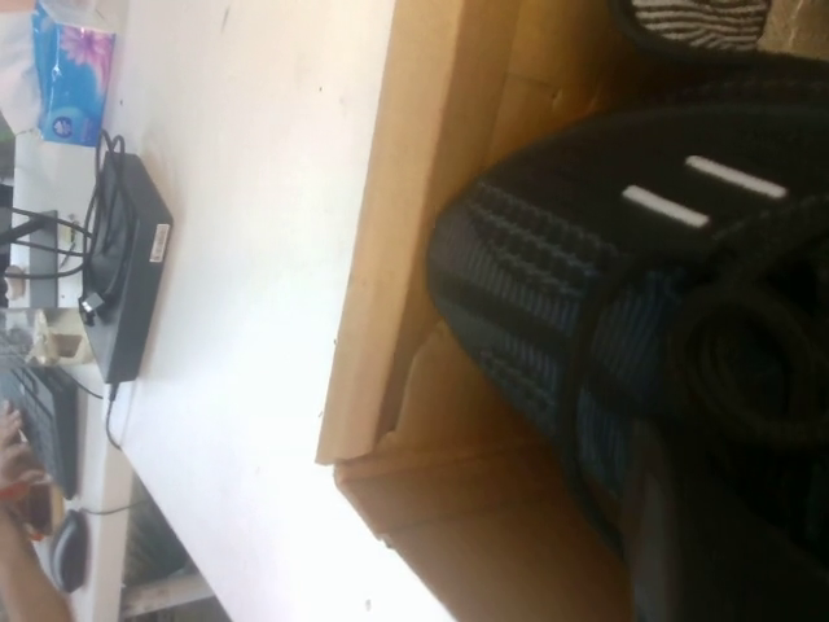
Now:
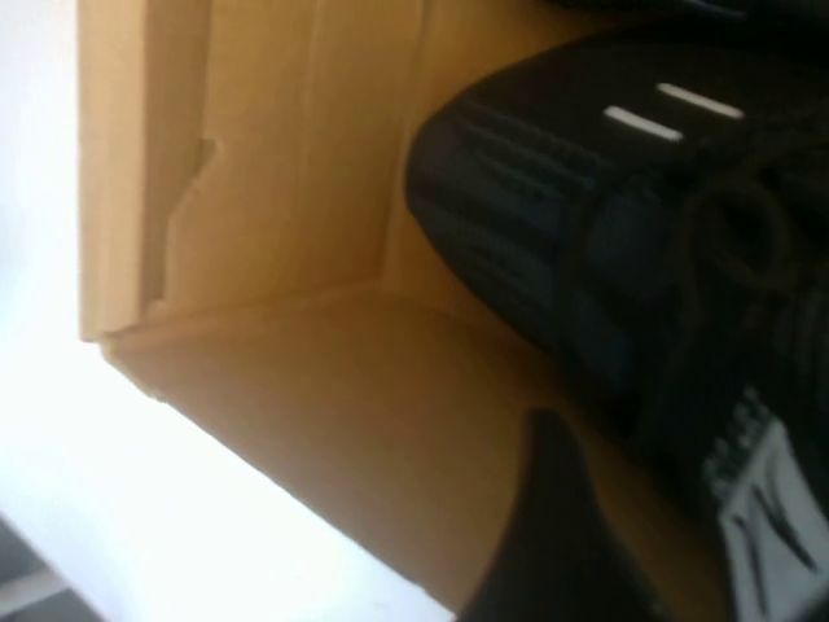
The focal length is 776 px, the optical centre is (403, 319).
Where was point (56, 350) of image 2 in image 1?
[257, 391]
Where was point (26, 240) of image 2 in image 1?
[247, 285]
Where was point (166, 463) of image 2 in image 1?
[341, 524]
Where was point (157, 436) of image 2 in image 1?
[336, 495]
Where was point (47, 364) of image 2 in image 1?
[246, 402]
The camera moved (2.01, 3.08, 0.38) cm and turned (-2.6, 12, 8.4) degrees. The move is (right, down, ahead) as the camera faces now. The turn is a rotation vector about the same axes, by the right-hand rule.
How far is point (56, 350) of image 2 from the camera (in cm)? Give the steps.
Match in image 1: (257, 391)
Lens distortion: small
Without the rotation = (257, 391) rotated by (2.6, -12, -8.4) degrees = (91, 393)
Parallax in y = 393 − 350 = 43 px
Pixels from centre = 393 − 319 = 74 px
Depth = (focal length × move down − pixels from centre × move ahead) ÷ parallax = (776 × 3.08 − 74 × 0.38) ÷ 43 = (2390.08 − 28.12) ÷ 43 = 2361.96 ÷ 43 = 54.9 cm
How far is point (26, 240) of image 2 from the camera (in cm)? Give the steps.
Match in image 1: (247, 285)
Lens distortion: small
Without the rotation = (247, 285) rotated by (2.6, -12, -8.4) degrees = (61, 283)
Parallax in y = 283 − 240 = 43 px
Pixels from centre = 283 − 319 = -36 px
Depth = (focal length × move down − pixels from centre × move ahead) ÷ parallax = (776 × 3.08 − (-36) × 0.38) ÷ 43 = (2390.08 − (-13.68)) ÷ 43 = 2403.76 ÷ 43 = 55.9 cm
